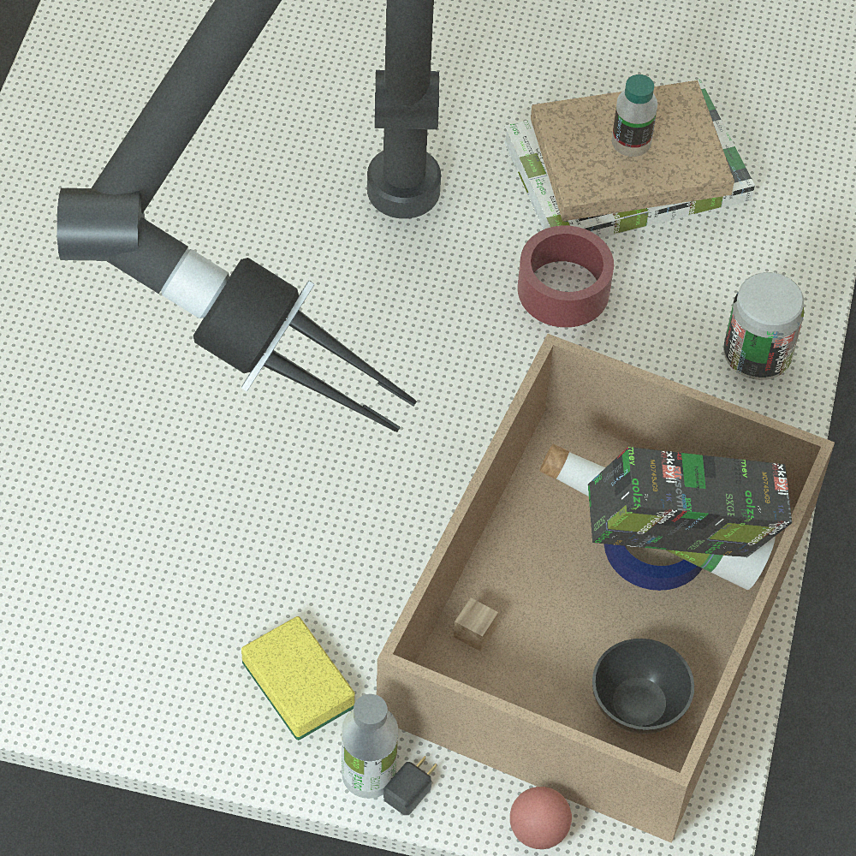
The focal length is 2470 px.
Say whether the box at (688, 502) sits closer to the lens than point (836, 572) does. Write 1 for yes and 0 for no.
=> 1
What's the camera's distance to the jar at (763, 326)?
=> The camera is 2.5 m from the jar at (763, 326).
Find the distance between point (775, 335) and the camera.
=> About 2.5 m.
How far is the block at (475, 624) from me, looking through this camera?
=> Depth: 2.4 m.
